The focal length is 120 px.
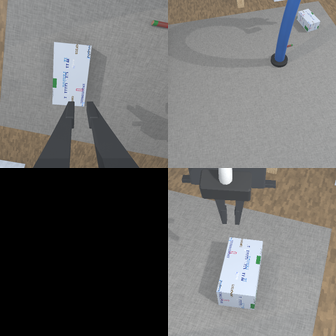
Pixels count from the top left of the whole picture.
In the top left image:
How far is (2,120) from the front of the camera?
12.86 inches

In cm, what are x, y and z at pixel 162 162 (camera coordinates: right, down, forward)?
(96.5, 95.8, 149.4)

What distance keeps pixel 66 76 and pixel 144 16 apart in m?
0.219

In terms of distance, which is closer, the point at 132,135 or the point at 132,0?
the point at 132,0

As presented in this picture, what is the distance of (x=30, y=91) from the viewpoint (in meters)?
0.306

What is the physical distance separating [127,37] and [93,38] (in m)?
0.080

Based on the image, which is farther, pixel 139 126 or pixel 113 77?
pixel 139 126

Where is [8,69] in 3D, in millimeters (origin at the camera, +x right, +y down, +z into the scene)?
(-186, -37, 283)

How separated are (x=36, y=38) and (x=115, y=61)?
195 millimetres

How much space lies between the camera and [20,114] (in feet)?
1.064

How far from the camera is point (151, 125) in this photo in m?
0.367

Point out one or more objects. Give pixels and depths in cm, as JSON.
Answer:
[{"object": "battery", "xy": [161, 24], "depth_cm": 26.7}, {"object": "box", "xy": [70, 73], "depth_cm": 23.9}]

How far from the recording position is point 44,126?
34.2 centimetres

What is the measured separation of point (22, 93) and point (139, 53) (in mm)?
315

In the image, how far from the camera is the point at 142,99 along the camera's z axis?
1.104 ft

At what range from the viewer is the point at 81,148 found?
1.341m

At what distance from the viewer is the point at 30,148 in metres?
1.294
